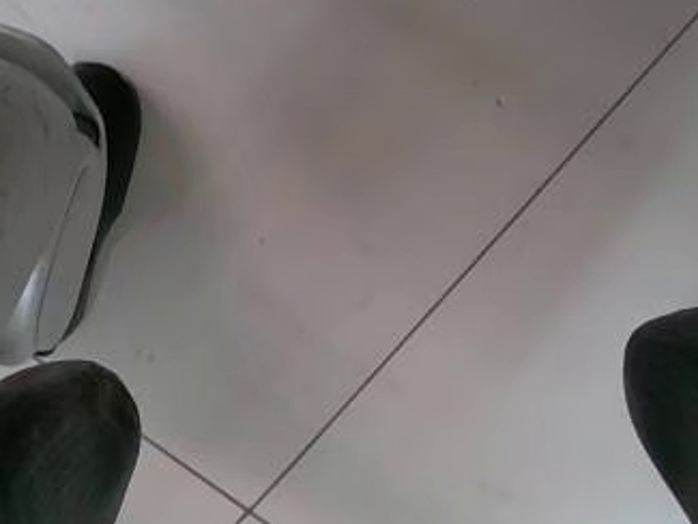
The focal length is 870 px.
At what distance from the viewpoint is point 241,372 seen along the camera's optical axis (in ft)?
2.044

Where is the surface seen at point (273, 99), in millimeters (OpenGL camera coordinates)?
(-52, 111, -597)

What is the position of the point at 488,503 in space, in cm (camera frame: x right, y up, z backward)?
(11.0, -19.1, -69.0)

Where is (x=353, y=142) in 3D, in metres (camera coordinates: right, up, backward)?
(0.003, 0.083, -0.613)

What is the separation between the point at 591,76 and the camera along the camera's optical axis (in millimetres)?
637

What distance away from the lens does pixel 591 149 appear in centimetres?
64.9

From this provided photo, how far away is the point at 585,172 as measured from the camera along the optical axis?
652mm

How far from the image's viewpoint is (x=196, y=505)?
642 millimetres

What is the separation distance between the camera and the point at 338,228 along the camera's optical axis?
0.621 m

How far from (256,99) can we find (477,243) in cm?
19.2

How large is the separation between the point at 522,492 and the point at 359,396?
0.162 metres

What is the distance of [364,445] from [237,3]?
330mm

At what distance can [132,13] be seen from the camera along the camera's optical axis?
0.566 metres

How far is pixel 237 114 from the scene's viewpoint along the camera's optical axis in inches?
23.34

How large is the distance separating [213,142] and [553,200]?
9.90 inches

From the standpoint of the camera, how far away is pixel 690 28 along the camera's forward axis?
25.37 inches

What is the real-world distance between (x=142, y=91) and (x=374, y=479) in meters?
0.331
